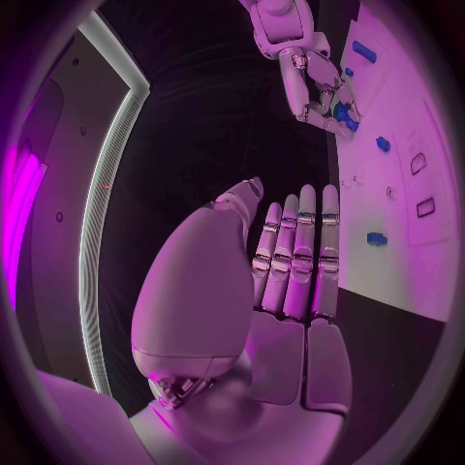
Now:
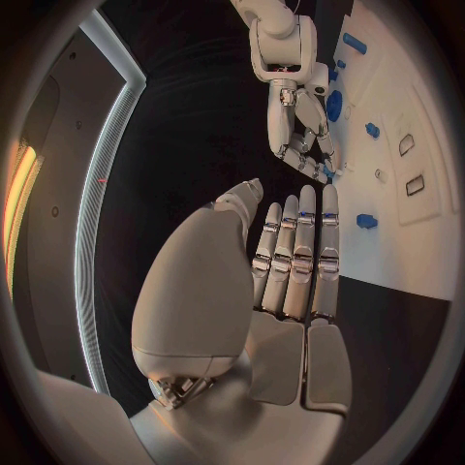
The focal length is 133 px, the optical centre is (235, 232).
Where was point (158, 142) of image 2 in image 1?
[162, 149]
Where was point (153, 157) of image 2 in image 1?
[158, 164]
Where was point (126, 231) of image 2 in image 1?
[130, 237]
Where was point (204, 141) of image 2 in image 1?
[209, 149]
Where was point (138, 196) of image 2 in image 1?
[142, 203]
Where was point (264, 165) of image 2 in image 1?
[270, 172]
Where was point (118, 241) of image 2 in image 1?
[123, 247]
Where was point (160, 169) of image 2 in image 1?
[164, 176]
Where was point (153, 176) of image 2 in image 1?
[158, 183]
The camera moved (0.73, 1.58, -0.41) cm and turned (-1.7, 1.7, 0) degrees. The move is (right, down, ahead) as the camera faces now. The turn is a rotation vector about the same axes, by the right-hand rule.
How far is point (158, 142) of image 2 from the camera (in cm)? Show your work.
Match in image 1: (162, 149)
Lens distortion: too large to triangulate
Depth ≈ 83.2 cm
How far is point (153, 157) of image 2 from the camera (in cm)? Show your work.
Match in image 1: (158, 164)
Lens distortion: too large to triangulate
Depth ≈ 82.8 cm
